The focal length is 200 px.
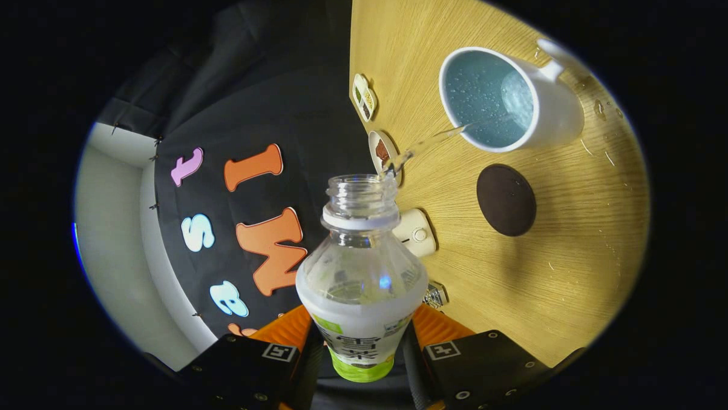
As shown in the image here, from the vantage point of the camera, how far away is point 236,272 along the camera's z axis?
67.2 cm

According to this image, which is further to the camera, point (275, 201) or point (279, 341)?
point (275, 201)

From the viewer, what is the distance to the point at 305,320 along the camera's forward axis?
9.7 cm

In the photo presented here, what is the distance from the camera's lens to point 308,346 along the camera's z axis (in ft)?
0.24

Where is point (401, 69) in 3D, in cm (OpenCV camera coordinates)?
(6.7, -28.0, 27.0)

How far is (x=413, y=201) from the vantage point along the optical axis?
467 mm

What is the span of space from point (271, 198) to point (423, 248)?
1.944 feet

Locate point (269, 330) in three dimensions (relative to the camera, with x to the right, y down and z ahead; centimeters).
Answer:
(-5.4, 8.1, 8.1)

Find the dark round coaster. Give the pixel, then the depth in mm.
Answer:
[506, 200], 189 mm

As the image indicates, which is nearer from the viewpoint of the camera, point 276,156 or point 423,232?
point 423,232

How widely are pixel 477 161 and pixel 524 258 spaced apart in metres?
0.15

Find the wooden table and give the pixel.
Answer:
(575, 261)

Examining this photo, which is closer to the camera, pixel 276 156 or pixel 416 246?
pixel 416 246

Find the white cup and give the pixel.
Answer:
(511, 100)

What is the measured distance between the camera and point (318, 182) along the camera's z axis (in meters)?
0.72

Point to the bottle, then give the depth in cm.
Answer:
(362, 280), 7.4 cm

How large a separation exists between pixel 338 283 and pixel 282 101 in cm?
99.4

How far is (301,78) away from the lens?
2.561 feet

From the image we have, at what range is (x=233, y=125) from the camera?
2.477ft

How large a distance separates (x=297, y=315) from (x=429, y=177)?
33.6 cm

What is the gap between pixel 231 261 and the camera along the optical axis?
677 mm
